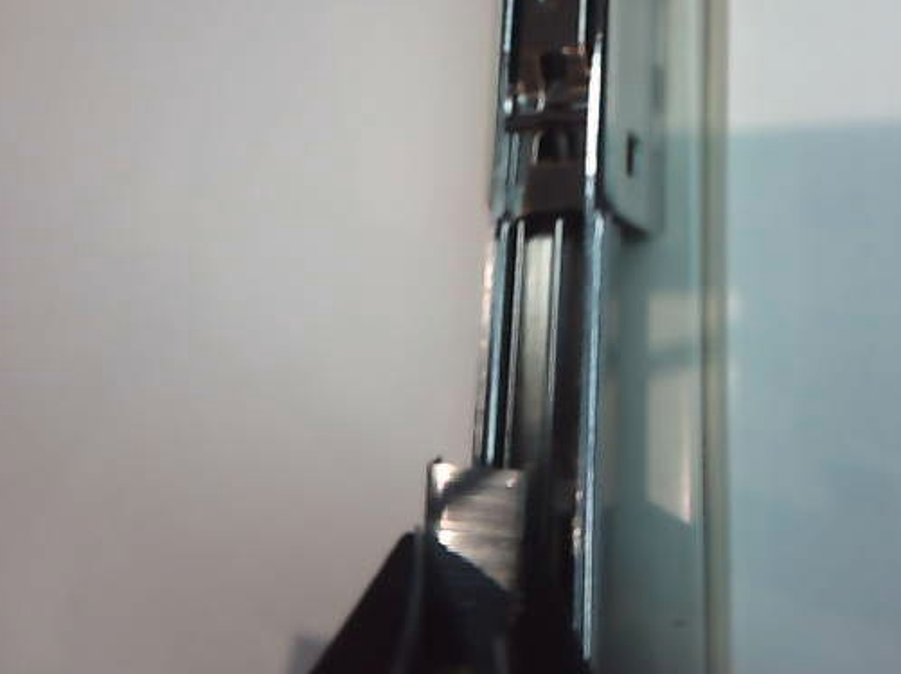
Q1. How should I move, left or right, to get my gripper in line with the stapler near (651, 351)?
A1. right

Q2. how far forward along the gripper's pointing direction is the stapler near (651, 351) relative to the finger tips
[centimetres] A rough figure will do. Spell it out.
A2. four centimetres

